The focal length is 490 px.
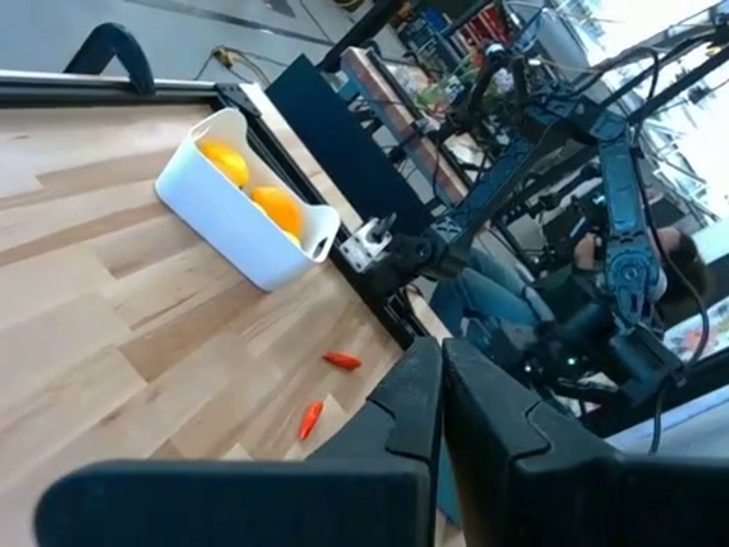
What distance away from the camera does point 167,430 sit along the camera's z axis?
16.00 inches

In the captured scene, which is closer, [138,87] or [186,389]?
[186,389]

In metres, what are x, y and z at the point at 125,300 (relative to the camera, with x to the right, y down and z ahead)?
(-0.209, 0.023, 0.445)

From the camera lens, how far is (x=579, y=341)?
0.556 meters

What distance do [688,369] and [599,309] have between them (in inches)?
8.42

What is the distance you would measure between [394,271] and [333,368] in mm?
209

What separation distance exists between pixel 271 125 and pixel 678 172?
4.811 m

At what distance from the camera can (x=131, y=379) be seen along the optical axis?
0.409 m

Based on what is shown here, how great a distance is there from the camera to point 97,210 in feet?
1.566

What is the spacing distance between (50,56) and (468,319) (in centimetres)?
186.1

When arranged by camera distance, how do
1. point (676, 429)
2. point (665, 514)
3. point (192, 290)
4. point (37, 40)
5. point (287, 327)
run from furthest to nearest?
1. point (676, 429)
2. point (37, 40)
3. point (287, 327)
4. point (192, 290)
5. point (665, 514)

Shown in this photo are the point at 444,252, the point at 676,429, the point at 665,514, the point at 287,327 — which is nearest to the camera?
the point at 665,514

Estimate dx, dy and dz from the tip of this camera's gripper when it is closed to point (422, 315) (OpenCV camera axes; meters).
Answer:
(0.088, 0.055, 0.770)

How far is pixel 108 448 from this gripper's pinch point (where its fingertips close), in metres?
0.343

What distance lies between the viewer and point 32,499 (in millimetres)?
316

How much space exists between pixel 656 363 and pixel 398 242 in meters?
0.387

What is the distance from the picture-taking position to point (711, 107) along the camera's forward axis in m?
4.233

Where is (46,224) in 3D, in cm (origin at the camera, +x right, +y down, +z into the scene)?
(-26.6, -4.1, 43.0)

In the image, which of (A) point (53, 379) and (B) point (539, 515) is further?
(A) point (53, 379)

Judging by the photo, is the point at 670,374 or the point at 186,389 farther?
the point at 670,374

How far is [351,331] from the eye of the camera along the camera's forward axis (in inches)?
26.96

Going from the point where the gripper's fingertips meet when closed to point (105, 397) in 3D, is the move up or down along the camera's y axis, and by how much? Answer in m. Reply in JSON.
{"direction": "down", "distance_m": 0.074}

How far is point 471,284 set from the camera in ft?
6.856

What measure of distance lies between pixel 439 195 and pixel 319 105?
1.707ft

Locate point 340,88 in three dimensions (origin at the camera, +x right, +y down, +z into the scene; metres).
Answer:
(-0.077, -0.632, 1.697)

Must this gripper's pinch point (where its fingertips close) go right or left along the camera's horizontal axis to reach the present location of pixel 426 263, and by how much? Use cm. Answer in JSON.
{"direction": "right", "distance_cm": 7.3}

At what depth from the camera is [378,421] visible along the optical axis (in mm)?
67
